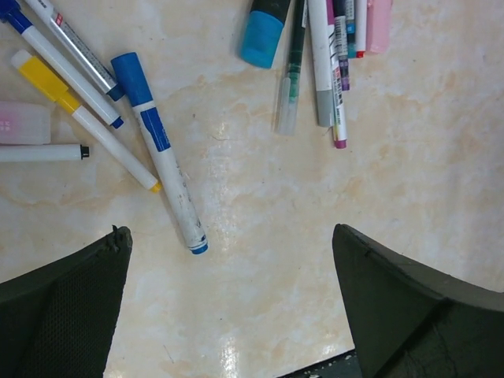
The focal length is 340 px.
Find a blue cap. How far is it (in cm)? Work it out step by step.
Position in the image: (259, 42)
Endpoints: (244, 34), (277, 44)
Span in pixels = sqrt((277 - 244)**2 + (44 - 34)**2) = 34 px
Real span ~ 2.4 cm
Distance from the camera = focal length * real span / span in pixels = 340 * 2.4 / 34 = 24.0 cm
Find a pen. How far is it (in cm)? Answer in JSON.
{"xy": [27, 63], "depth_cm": 18.8}
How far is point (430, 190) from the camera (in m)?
0.366
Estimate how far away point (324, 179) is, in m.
0.302
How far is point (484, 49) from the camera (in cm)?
36.3
